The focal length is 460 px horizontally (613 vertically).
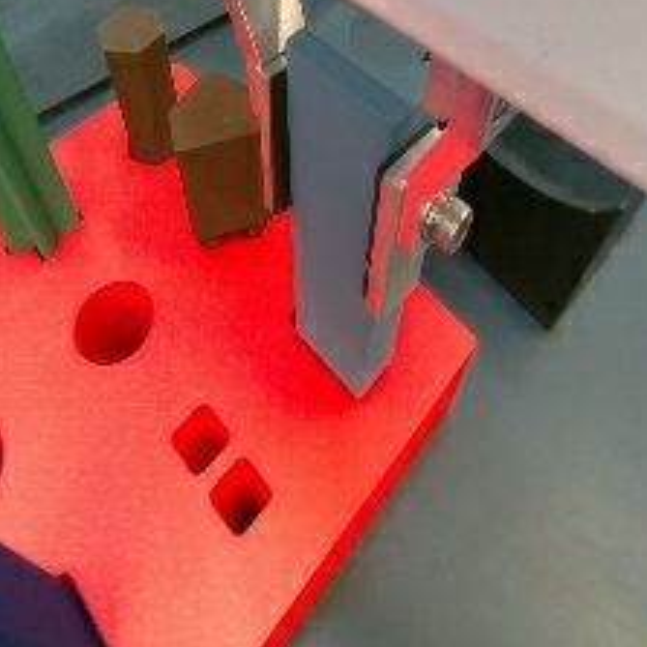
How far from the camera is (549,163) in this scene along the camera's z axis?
1.036 ft

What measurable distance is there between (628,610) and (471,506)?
0.073 m

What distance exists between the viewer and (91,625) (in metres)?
0.150

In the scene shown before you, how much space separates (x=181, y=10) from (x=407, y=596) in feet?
1.216

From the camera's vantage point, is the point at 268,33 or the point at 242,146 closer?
the point at 268,33

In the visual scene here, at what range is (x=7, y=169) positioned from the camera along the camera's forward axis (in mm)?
185

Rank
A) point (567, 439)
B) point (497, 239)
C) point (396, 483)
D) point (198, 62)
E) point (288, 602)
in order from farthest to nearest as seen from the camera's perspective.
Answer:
point (198, 62), point (497, 239), point (567, 439), point (396, 483), point (288, 602)

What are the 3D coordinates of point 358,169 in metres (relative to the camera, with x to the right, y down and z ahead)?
(0.009, -0.031, 0.125)

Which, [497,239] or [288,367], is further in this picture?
[497,239]

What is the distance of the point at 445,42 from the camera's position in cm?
7.1

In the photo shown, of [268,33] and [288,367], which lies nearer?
[268,33]

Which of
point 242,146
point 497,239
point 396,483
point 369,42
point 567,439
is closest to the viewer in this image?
point 369,42

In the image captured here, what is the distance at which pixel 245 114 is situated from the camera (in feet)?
0.625

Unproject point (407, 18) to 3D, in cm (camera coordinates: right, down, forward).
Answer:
(1.3, -3.7, 7.3)

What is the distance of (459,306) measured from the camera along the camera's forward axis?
0.276 meters

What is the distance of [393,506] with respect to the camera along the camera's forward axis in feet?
0.727

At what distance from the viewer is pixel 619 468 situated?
234 mm

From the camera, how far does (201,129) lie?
18.5 cm

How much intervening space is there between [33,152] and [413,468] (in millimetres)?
209

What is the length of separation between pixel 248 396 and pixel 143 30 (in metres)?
0.143

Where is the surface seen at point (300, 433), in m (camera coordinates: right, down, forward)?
(-0.009, 0.033, 0.183)

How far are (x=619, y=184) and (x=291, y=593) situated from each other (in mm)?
278

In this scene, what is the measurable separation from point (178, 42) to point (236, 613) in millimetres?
354
